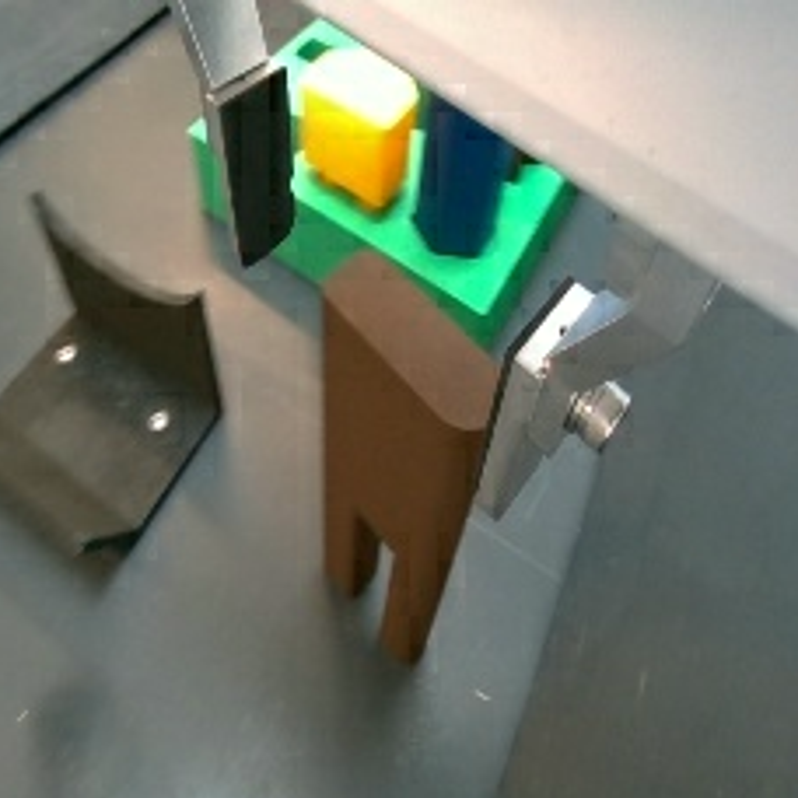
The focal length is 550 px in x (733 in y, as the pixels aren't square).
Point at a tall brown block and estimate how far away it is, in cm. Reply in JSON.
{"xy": [407, 393], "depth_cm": 15.8}
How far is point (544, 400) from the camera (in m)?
0.108
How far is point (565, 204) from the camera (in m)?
0.408
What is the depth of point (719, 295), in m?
0.332
